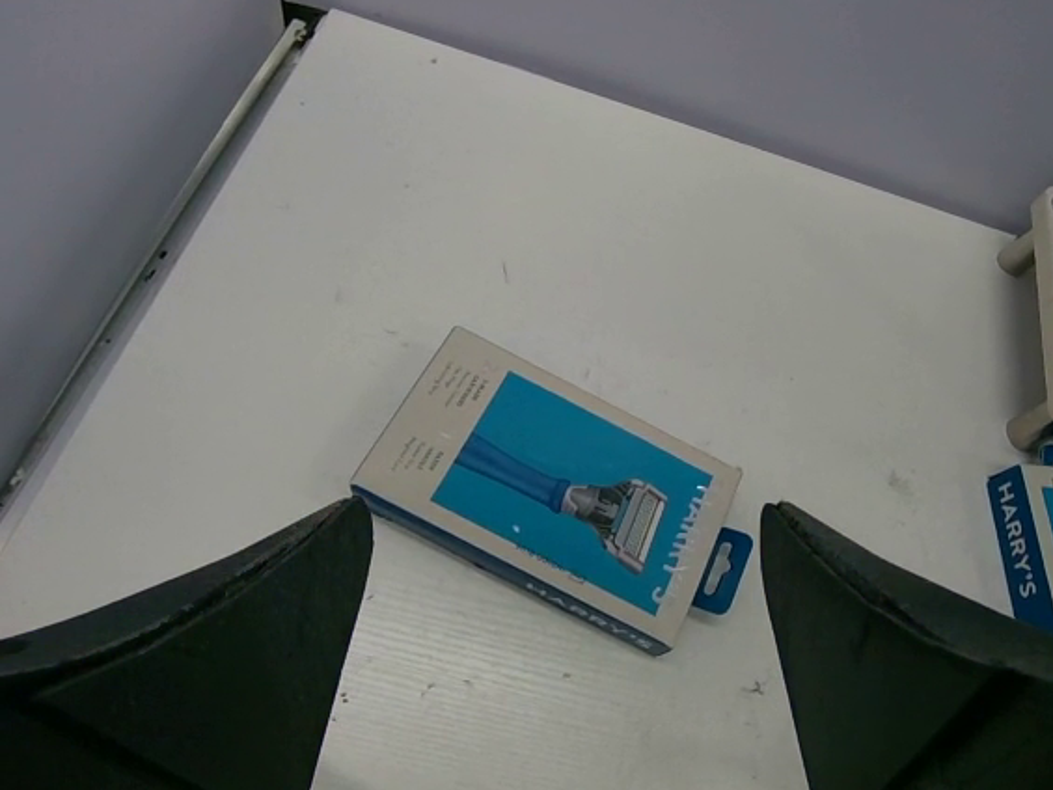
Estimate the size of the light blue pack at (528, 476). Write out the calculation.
Real span ≈ 18.8 cm
Edges: (399, 410), (705, 568)
Span in pixels = √((705 − 399)² + (568 − 410)²) = 344 px
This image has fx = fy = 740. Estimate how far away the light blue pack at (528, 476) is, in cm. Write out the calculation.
Depth = focal length × real span / span in pixels = 740 × 18.8 / 344 = 40.4 cm
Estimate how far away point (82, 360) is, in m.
0.423
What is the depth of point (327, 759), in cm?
35.5
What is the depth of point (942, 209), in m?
0.599
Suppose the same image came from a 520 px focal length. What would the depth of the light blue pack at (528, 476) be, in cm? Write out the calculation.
Depth = focal length × real span / span in pixels = 520 × 18.8 / 344 = 28.4 cm
